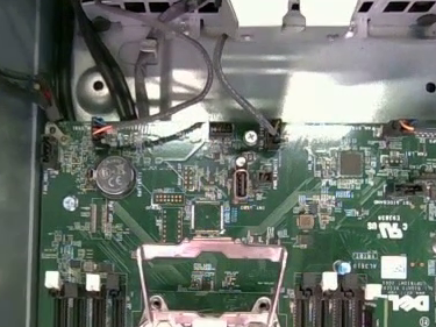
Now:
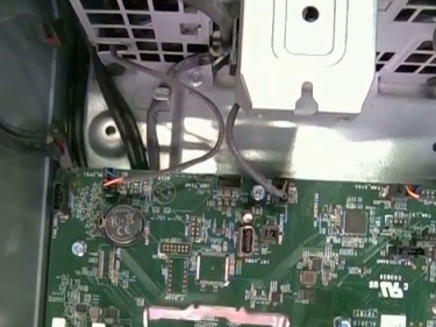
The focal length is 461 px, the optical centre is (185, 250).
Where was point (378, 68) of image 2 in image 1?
[367, 5]
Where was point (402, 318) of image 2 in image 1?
[403, 258]
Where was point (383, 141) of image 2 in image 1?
[375, 83]
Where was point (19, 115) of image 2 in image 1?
[2, 60]
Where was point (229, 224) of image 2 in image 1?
[222, 171]
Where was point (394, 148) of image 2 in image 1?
[387, 90]
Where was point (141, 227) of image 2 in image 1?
[132, 178]
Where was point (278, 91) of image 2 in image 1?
[264, 9]
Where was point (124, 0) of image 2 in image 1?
out of view
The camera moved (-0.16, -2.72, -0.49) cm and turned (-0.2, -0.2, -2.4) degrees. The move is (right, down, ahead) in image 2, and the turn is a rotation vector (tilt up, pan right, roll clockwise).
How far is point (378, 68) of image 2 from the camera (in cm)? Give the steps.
In image 1: (367, 5)
Lens distortion: small
Corrected for the turn = (367, 5) rotated by (0.2, 0.2, 2.4) degrees = (379, 10)
Disparity in y = 10 - 68 = -58 px
Pixels from centre = 10 - 250 = -240 px
Depth = (focal length * move down - pixels from centre * move ahead) / disparity = (461 * (-2.72) - (-240) * (-0.49)) / (-58) = (-1253.92 - 117.6) / (-58) = -1371.52 / (-58) = 23.6 cm
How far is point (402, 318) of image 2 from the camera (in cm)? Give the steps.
In image 1: (403, 258)
Lens distortion: small
Corrected for the turn = (403, 258) rotated by (0.2, 0.2, 2.4) degrees = (404, 266)
Disparity in y = 266 - 318 = -52 px
Pixels from centre = 266 - 250 = 16 px
Depth = (focal length * move down - pixels from centre * move ahead) / disparity = (461 * (-2.72) - 16 * (-0.49)) / (-52) = (-1253.92 - (-7.84)) / (-52) = -1246.08 / (-52) = 24.0 cm
